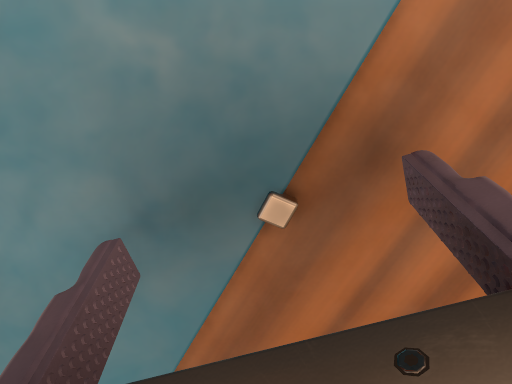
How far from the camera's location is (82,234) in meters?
0.181

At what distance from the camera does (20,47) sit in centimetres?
14.6

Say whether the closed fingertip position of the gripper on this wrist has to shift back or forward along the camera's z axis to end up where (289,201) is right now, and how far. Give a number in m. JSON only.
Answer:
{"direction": "forward", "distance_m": 0.021}

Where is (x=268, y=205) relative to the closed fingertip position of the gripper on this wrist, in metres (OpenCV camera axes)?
(0.003, -0.005, 0.021)

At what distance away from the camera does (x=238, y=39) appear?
147 mm

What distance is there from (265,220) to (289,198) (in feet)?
0.048

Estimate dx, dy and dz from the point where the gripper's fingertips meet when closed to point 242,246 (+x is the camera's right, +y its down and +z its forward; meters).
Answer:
(-0.009, 0.015, 0.033)

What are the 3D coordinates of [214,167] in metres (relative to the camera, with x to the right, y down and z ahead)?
(-0.018, -0.011, 0.168)

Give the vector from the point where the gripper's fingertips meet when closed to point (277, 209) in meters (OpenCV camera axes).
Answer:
(0.007, -0.003, 0.022)

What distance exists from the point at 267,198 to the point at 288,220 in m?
0.015

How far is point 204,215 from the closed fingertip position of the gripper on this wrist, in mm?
37

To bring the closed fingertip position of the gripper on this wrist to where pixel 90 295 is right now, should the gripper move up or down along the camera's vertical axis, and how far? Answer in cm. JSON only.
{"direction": "down", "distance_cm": 2.2}

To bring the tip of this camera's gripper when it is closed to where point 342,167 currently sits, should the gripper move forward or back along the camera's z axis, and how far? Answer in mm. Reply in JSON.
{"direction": "forward", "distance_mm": 23}

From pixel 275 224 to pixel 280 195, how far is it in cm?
1.4

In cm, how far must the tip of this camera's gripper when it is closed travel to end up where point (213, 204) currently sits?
3.2

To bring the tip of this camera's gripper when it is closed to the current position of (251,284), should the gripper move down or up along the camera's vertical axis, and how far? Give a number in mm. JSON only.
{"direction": "down", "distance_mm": 37}

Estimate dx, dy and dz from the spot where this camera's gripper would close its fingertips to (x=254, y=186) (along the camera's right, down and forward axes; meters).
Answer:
(-0.003, -0.013, 0.020)

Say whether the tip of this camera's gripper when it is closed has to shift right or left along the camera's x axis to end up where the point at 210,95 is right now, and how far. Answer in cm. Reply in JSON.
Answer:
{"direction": "left", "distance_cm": 2.1}

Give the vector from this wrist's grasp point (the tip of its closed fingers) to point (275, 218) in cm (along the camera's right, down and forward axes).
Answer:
(0.6, 0.1, 2.4)

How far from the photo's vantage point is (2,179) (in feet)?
0.553
